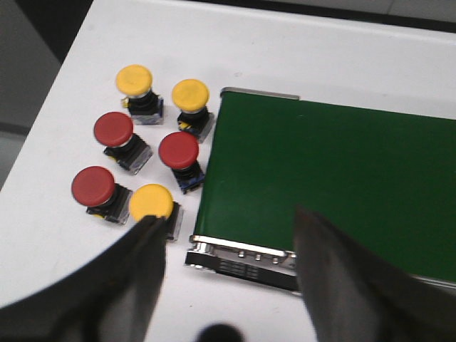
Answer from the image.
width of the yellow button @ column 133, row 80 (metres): 0.04
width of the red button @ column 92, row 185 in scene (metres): 0.04
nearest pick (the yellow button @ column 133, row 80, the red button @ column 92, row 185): red button
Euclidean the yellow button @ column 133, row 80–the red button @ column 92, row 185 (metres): 0.12
